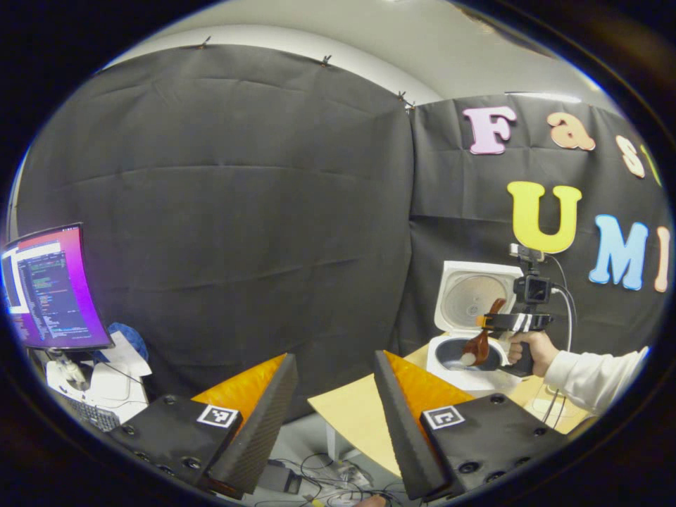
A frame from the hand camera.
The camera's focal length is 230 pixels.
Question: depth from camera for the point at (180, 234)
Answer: About 58.1 centimeters.

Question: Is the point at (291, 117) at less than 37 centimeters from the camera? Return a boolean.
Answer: False

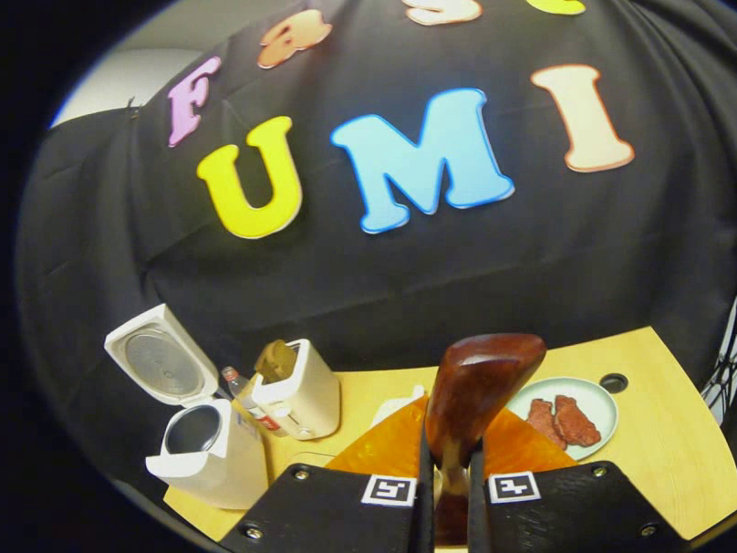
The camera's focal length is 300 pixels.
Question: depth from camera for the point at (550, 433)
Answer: About 34.6 centimeters.

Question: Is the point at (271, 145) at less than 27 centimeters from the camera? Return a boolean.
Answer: False

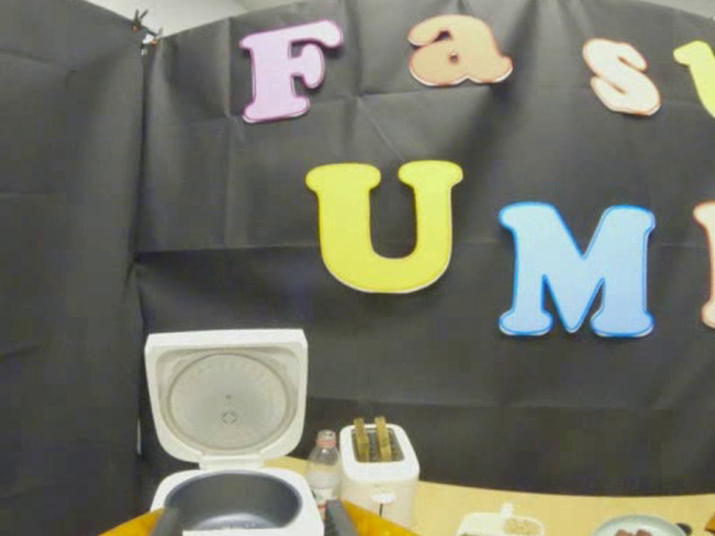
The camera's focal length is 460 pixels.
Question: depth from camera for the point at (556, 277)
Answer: About 91.2 centimeters.

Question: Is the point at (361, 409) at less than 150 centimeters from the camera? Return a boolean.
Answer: True

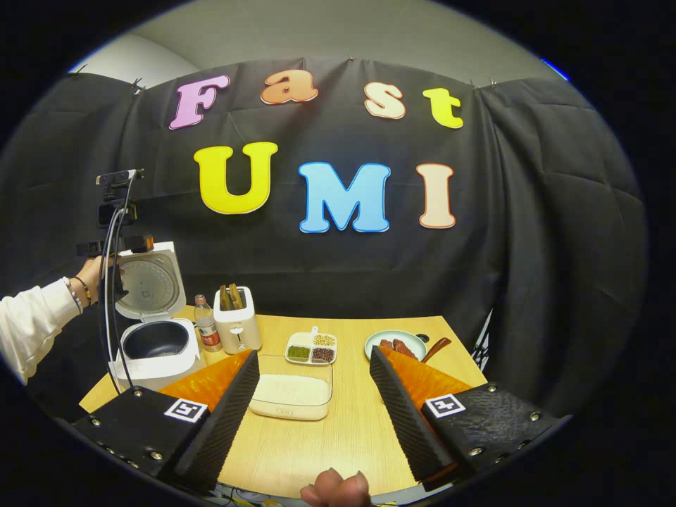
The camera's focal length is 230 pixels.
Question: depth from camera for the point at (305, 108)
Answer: About 70.2 centimeters.

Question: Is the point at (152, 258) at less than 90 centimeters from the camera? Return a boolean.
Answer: True

